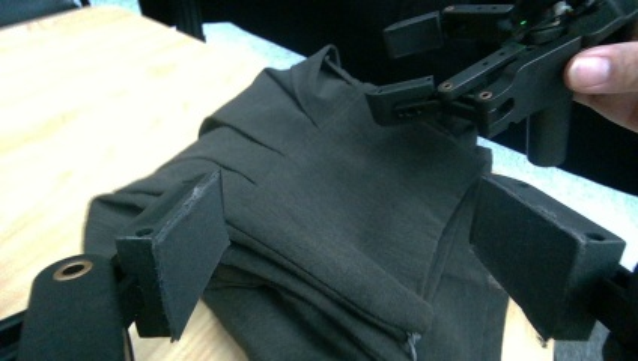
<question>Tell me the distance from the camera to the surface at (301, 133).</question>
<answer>25.3 cm.</answer>
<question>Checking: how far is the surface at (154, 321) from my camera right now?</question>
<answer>7.1 cm.</answer>
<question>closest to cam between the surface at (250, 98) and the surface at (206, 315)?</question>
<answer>The surface at (206, 315).</answer>
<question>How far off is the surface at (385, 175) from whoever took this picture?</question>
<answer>24.9 cm.</answer>
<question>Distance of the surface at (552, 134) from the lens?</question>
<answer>21.0 cm.</answer>
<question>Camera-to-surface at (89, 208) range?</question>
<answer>15.6 cm.</answer>
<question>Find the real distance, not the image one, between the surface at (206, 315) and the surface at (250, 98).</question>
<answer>16.9 cm.</answer>
